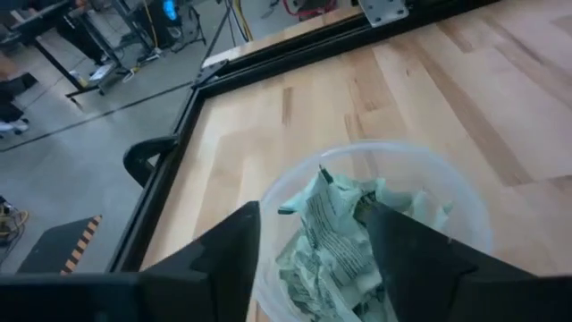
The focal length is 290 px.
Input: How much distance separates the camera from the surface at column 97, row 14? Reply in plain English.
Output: It's roughly 131.7 inches from the lens.
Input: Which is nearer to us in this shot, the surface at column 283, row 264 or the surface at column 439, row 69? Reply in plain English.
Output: Should be the surface at column 283, row 264.
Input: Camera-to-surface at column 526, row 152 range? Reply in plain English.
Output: Depth: 8.5 inches.
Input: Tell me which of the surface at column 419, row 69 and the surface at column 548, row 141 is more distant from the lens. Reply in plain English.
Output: Looks like the surface at column 419, row 69.
